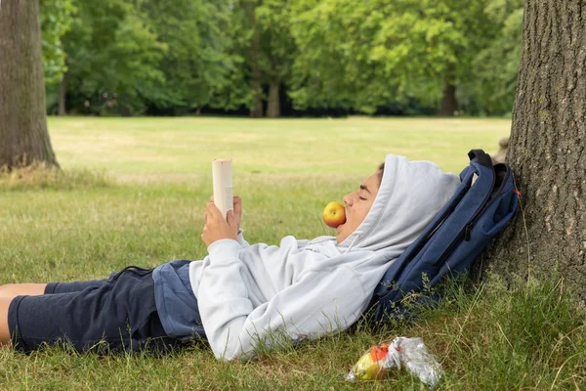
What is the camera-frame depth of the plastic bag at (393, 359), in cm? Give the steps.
Opposite edges: (352, 367), (442, 373)
Physical size parallel to the image plane: about 34.8 cm
Apparent size = sqrt((442 - 352)^2 + (373 - 367)^2) = 90 px
Focal length: about 690 px
Distance = focal length * physical size / apparent size = 690 * 34.8 / 90 = 266.8 cm
